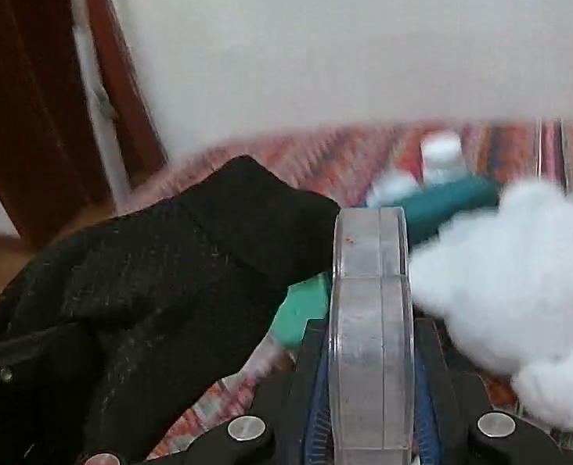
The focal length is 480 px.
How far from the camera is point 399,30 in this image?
643 millimetres

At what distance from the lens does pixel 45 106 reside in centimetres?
141.4

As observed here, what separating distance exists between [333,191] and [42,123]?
131.4 cm

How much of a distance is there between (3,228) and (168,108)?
1.203 metres

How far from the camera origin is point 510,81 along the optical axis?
2.001 feet

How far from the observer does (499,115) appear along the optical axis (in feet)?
2.124

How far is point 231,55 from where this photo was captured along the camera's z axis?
0.799 metres

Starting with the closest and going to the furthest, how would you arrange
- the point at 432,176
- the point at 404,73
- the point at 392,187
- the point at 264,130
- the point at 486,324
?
the point at 486,324 → the point at 432,176 → the point at 392,187 → the point at 404,73 → the point at 264,130

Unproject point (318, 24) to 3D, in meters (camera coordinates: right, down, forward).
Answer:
(0.041, -0.320, 0.695)

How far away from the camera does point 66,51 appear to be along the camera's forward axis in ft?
4.027

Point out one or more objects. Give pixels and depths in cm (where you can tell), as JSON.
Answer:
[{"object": "white plush toy", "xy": [554, 293], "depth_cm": 24.5}, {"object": "clear plastic case", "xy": [370, 355]}]

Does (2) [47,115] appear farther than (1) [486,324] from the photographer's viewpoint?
Yes

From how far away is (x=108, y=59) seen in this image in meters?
0.886

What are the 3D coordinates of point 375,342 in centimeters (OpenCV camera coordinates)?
(2.0, 2.6, 10.9)

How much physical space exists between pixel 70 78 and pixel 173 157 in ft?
1.893

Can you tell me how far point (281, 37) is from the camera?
0.737 m

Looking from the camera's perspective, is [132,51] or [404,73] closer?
[404,73]

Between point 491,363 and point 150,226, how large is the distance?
0.700 ft
